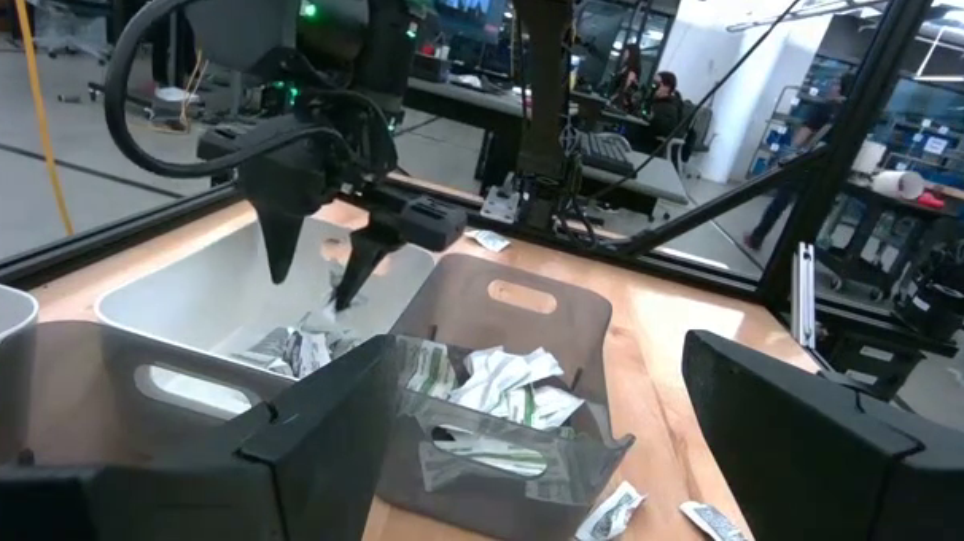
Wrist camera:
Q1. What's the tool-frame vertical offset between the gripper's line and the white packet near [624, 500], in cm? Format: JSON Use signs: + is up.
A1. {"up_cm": -19.5}

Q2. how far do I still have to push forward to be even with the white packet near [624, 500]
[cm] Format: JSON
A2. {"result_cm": 15.4}

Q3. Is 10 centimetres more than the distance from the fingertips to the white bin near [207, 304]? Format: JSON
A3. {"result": false}

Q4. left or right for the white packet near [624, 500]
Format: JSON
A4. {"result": "right"}

